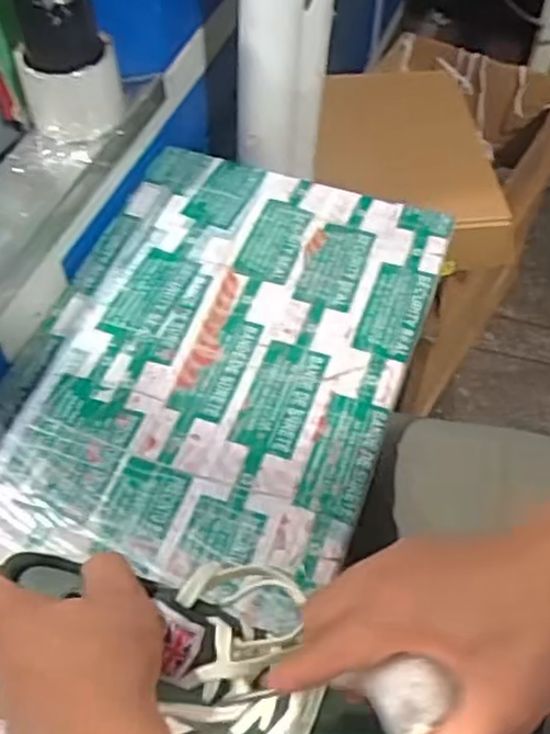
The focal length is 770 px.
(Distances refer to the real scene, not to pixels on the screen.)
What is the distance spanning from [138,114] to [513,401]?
37.80 inches

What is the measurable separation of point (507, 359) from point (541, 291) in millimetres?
206

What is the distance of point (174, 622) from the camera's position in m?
0.422

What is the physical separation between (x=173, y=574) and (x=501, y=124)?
1196 millimetres

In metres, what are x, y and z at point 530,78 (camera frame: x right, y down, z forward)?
(0.433, -0.488, 1.288)

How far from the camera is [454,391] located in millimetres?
1473

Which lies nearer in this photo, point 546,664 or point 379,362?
point 546,664

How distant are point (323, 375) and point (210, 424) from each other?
0.104 m

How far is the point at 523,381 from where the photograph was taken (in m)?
1.489

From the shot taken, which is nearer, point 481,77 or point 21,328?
point 21,328

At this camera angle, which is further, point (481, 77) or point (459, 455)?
point (481, 77)

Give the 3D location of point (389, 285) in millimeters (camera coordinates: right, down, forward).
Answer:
(106, -75, 707)

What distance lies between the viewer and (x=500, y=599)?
13.32 inches

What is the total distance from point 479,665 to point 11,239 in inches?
19.67

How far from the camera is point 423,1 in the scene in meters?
2.140

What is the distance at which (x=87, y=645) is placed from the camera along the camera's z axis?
1.244 ft

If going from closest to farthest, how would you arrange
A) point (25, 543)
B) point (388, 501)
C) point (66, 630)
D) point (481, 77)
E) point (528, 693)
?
point (528, 693)
point (66, 630)
point (25, 543)
point (388, 501)
point (481, 77)

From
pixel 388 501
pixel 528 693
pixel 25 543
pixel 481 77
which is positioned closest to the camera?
pixel 528 693

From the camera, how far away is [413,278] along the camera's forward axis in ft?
2.346

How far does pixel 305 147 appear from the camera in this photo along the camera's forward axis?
0.929 metres

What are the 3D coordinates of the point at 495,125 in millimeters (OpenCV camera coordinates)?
(421, -460, 1453)

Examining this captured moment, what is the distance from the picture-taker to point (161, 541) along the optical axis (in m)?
0.565

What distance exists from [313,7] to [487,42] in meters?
1.812
